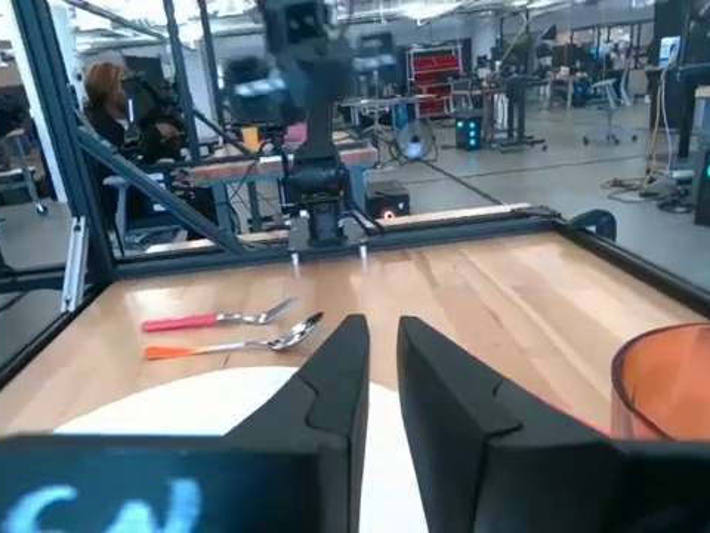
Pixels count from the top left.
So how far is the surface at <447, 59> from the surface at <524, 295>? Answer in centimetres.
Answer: Looks like 459.4 centimetres.
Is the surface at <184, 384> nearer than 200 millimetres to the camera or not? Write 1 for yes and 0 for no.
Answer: 0
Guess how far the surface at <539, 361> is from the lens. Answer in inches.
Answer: Roughly 18.0 inches.
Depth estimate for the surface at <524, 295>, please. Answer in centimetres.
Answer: Looks like 58.3 centimetres.
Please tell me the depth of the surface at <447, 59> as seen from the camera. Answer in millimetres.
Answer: 4642 millimetres or so.
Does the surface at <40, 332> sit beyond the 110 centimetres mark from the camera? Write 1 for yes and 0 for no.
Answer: 0
